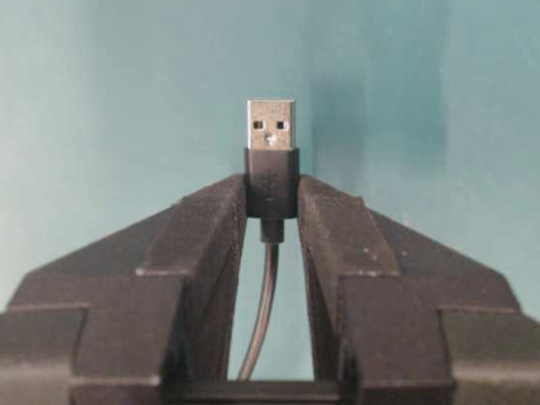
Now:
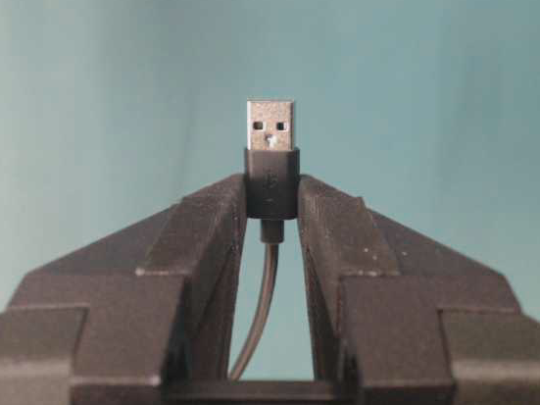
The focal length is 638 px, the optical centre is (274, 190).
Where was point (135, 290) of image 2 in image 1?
on the gripper
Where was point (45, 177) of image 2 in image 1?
[43, 234]
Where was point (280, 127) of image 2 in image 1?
moved
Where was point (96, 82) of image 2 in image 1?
[104, 102]
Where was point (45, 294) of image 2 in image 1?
on the gripper
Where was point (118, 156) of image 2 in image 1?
[140, 204]
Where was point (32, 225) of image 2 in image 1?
hidden
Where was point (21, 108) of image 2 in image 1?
[2, 140]
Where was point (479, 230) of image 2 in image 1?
out of view
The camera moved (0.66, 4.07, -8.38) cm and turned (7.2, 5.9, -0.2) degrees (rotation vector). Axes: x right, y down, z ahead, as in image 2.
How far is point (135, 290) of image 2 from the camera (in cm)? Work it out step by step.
In image 1: it moves with the camera, so can't triangulate
Estimated depth ≈ 7.6 cm
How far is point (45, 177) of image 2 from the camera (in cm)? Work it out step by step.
In image 1: (43, 234)
Lens distortion: small
Without the rotation = (43, 234) rotated by (-7.2, -5.9, 0.2) degrees = (-40, 319)
Disparity in y = 319 - 177 = 142 px
Pixels from centre = 319 - 190 = 129 px
Depth = (focal length * move down - pixels from centre * move ahead) / disparity = (638 * 4.07 - 129 * (-8.38)) / 142 = (2596.66 - (-1081.02)) / 142 = 3677.68 / 142 = 25.9 cm
